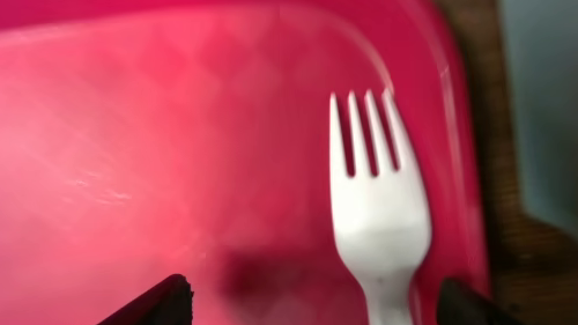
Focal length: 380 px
How far away does pixel (293, 233) sit from the point where this was shot, in m? Format: JSON
Answer: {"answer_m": 0.110}
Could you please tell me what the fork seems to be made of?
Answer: The fork seems to be made of plastic.
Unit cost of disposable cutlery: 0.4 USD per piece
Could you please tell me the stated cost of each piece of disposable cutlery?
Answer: The stated cost is 0.4 USD per piece.
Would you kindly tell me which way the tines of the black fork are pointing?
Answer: The fork is actually white rather than black, and its tines point toward the top of the photo.
What depth does the camera see pixel (347, 235) at, in m? Format: JSON
Answer: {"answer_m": 0.101}
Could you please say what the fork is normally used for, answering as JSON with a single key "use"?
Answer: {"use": "picking up and eating food"}
What is the distance between the white plastic fork @ (377, 227) and pixel (312, 87), measured point to point, in m? Format: JSON
Answer: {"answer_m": 0.043}
How far away does the white plastic fork @ (377, 227) sit from the point where this was shot, in m? Format: JSON
Answer: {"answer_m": 0.100}
